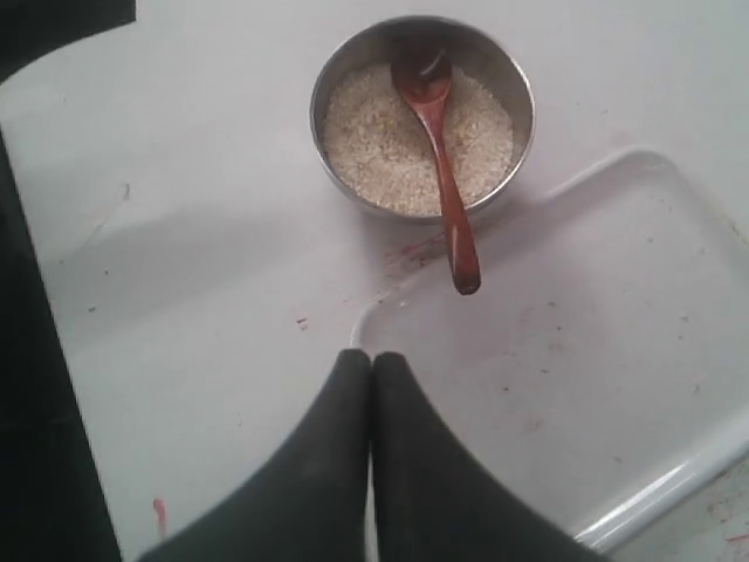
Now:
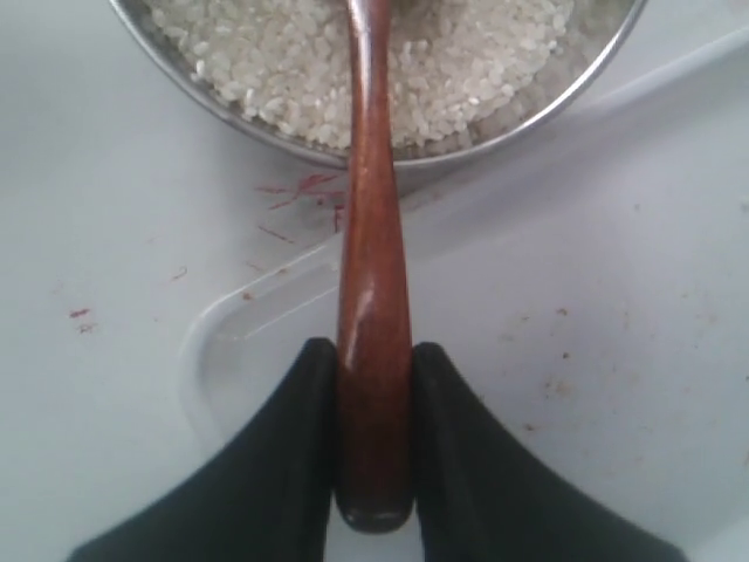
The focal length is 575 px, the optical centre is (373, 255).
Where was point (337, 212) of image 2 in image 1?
[421, 261]
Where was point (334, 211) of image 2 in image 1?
[419, 261]
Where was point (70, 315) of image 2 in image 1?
[297, 322]
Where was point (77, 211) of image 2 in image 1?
[299, 274]
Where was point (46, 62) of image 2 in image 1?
[284, 210]
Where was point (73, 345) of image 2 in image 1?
[298, 337]
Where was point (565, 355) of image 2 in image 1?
[559, 328]
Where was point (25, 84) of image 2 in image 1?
[275, 221]
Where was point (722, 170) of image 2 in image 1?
[634, 220]
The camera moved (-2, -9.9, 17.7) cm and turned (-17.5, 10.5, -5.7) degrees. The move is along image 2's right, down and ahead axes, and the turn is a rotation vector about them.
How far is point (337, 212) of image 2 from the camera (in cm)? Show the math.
In image 1: (421, 261)
Lens distortion: small
Corrected for the turn = (421, 261) rotated by (17.5, -10.5, 5.7) degrees = (323, 80)
Shift in y = 80 - 212 = -132 px
Pixels from centre = 80 - 255 = -175 px
Depth = (focal length * move down - pixels from centre * move ahead) / shift = (575 * (-9.9) - (-175) * 17.7) / (-132) = (-5692.5 - (-3097.5)) / (-132) = -2595 / (-132) = 19.7 cm
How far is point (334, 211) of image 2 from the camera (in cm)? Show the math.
In image 1: (419, 261)
Lens distortion: small
Corrected for the turn = (419, 261) rotated by (17.5, -10.5, 5.7) degrees = (321, 79)
Shift in y = 79 - 211 = -132 px
Pixels from centre = 79 - 255 = -176 px
Depth = (focal length * move down - pixels from centre * move ahead) / shift = (575 * (-9.9) - (-176) * 17.7) / (-132) = (-5692.5 - (-3115.2)) / (-132) = -2577.3 / (-132) = 19.5 cm
